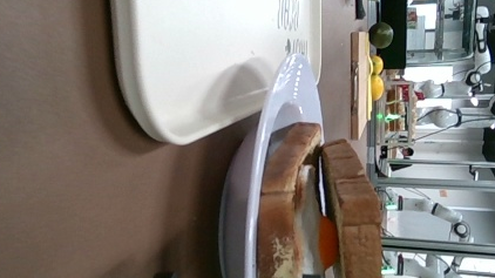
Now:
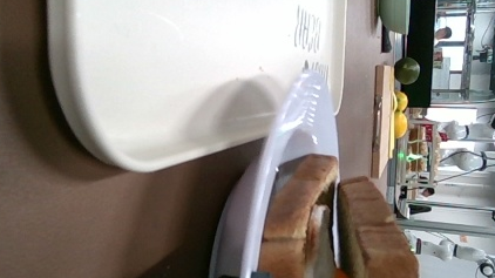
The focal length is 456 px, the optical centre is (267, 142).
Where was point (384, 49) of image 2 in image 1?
[358, 16]
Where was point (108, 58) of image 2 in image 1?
[149, 62]
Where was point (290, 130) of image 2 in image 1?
[279, 104]
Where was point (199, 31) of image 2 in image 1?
[206, 29]
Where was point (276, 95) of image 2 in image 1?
[264, 74]
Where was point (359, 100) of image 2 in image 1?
[337, 68]
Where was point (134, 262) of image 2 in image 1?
[173, 213]
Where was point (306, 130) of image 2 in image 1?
[293, 103]
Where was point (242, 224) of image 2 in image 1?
[249, 181]
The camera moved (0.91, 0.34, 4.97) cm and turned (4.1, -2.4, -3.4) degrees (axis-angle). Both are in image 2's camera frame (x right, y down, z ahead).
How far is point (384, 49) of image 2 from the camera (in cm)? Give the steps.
Match in image 1: (358, 16)
Lens distortion: small
Without the rotation = (358, 16) rotated by (-4.1, 2.4, 3.4) degrees = (383, 56)
Shift in y = 56 - 49 = 7 px, too small to triangulate
Estimated depth: about 101.7 cm
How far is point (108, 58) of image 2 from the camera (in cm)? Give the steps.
Match in image 1: (149, 62)
Lens distortion: small
Without the rotation = (149, 62) rotated by (-4.1, 2.4, 3.4) degrees = (174, 90)
Shift in x = 174 - 108 = 66 px
Pixels from centre = 174 - 267 = -93 px
Depth = (focal length * move right - pixels from centre * move ahead) / shift = (456 * 0.91 - (-93) * 4.97) / 66 = (414.96 - (-462.21)) / 66 = 877.17 / 66 = 13.3 cm
